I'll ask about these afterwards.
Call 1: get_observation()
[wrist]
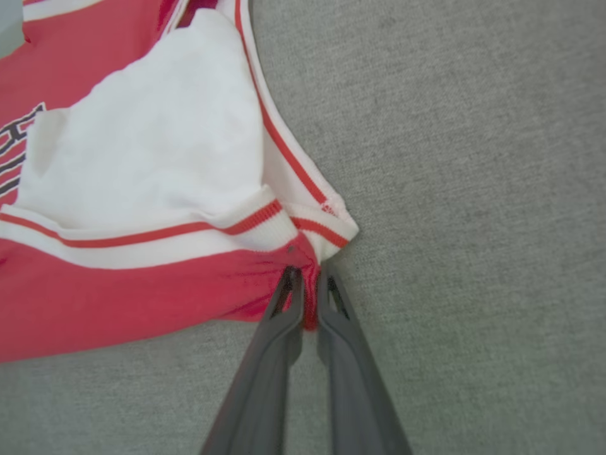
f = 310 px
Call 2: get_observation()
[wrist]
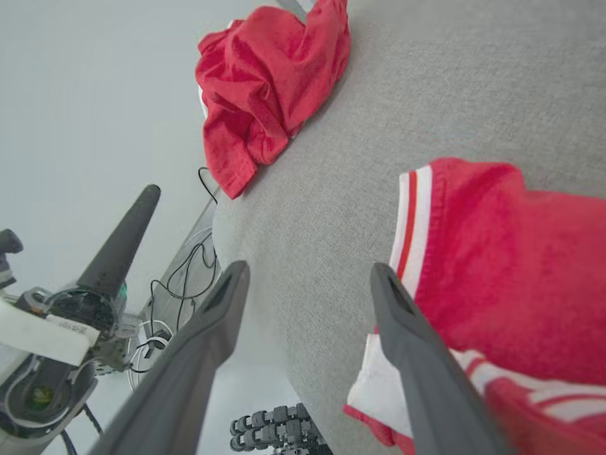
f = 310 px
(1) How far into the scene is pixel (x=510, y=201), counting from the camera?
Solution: 11.9 cm
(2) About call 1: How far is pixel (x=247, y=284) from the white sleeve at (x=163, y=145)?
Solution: 6.8 cm
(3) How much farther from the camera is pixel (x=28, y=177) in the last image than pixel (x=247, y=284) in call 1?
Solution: 54.2 cm
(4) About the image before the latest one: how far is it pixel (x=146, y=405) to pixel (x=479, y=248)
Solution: 15.2 cm
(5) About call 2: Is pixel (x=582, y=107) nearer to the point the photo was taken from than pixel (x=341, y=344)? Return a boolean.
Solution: True
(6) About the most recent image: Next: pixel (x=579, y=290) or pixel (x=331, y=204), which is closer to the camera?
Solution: Pixel (x=579, y=290)
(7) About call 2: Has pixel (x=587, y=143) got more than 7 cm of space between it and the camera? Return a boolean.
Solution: True
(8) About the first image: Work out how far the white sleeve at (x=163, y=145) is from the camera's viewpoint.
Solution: 13.1 cm
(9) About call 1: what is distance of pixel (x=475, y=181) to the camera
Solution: 10.3 cm
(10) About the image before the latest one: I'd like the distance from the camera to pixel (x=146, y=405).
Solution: 13.8 cm
